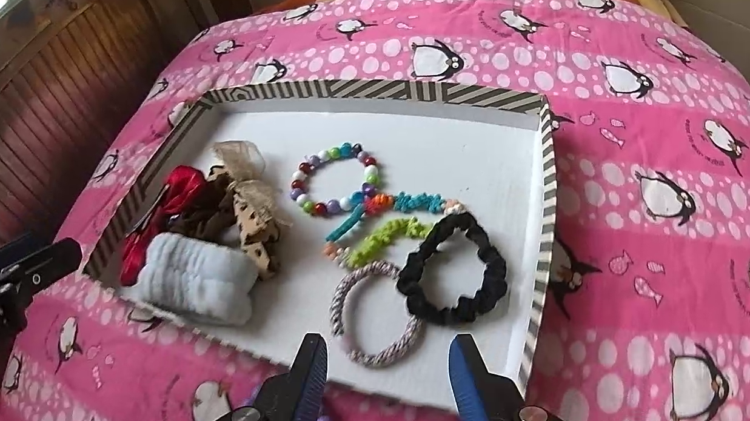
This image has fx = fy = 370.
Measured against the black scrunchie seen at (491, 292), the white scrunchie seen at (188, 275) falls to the left in the image.
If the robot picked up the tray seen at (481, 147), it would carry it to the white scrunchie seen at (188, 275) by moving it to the left in the frame.
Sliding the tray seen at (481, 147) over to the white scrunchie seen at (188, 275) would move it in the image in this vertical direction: down.
